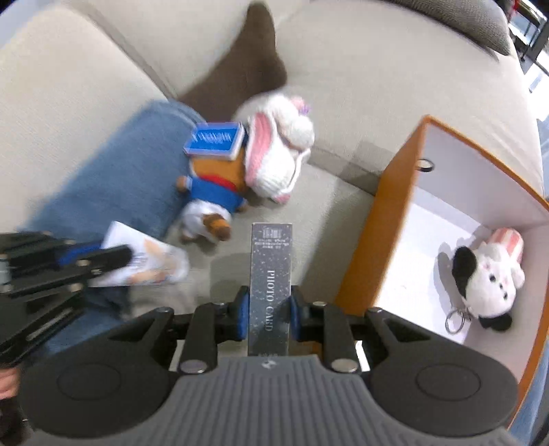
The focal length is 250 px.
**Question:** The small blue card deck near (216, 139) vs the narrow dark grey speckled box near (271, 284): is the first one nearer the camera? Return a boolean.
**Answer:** false

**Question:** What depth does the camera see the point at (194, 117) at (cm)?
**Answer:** 29.0 centimeters

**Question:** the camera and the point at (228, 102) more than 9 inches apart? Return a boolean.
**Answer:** true

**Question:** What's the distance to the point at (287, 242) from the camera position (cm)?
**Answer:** 13.0 centimeters

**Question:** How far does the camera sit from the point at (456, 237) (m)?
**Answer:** 0.279 meters

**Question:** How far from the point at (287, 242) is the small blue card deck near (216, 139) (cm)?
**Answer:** 20.1 centimeters

